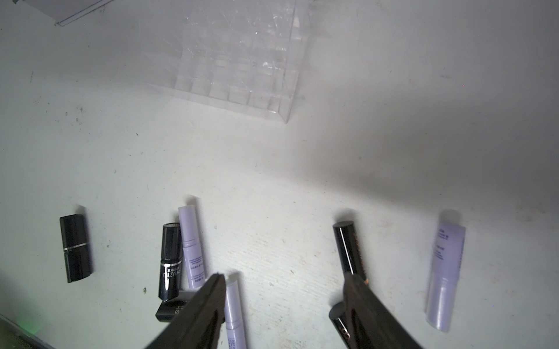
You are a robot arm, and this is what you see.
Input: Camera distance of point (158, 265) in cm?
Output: 23.4 cm
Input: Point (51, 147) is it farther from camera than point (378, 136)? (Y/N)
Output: Y
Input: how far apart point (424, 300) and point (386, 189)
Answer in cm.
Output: 9.7 cm
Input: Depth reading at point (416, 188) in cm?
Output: 17.8 cm
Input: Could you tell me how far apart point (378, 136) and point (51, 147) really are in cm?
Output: 42.3 cm
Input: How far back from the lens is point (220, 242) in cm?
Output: 21.7 cm
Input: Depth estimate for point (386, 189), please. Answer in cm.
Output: 18.3 cm
